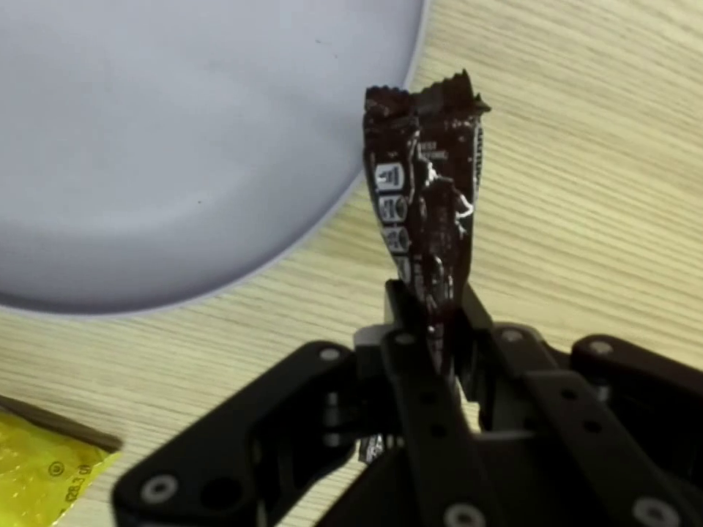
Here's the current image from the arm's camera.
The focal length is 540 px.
Give me the depth of pixel x=501, y=74. Reply in plain English.
Answer:
The depth is 21.7 cm.
Which sits in front relative to the camera, pixel x=326, y=471 or pixel x=592, y=299? Reply in plain English.
Answer:
Pixel x=326, y=471 is closest.
Between pixel x=549, y=369 and pixel x=326, y=471, how far is it? Reply in plain English.
Answer:
Straight line: 5.3 cm.
pixel x=215, y=399 further than 45 cm from cam
Yes or no?
Answer:
no
What's the camera-distance offset of pixel x=35, y=192 beyond pixel x=549, y=369? Reply in plain English.
Answer:
9.8 cm.
Using depth, how far is pixel x=215, y=399 from pixel x=592, y=299? Reply in plain English.
Answer:
Looks like 18.8 cm.
